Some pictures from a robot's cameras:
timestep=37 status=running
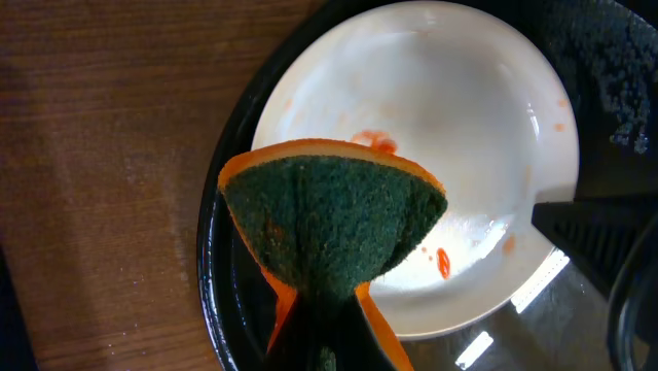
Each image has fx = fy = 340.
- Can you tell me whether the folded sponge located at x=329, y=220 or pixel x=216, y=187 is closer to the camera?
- The folded sponge located at x=329, y=220.
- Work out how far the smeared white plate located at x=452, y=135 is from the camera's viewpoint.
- ~19.9 cm.
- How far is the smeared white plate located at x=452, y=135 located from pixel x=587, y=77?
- ~9.4 cm.
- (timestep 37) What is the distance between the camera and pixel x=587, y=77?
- ~20.4 cm.
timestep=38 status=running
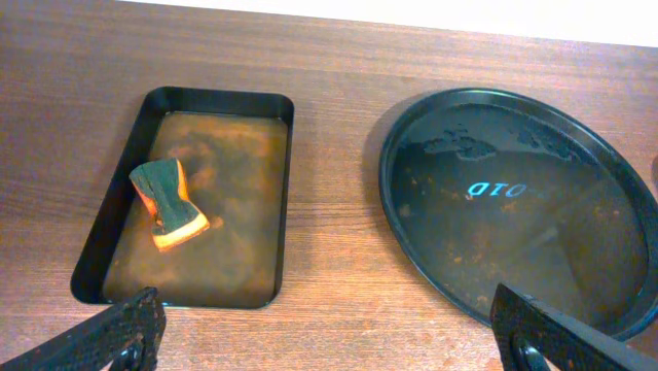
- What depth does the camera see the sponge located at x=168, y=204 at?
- ~34.6 cm.
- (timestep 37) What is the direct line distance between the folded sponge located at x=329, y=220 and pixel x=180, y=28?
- ~16.7 cm.
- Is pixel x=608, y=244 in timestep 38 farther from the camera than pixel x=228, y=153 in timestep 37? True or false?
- True.
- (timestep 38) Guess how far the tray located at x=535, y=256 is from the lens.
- ~39.4 cm.
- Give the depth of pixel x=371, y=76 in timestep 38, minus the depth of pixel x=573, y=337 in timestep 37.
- 29.0 cm.
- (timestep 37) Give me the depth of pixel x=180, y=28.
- ~18.4 cm.
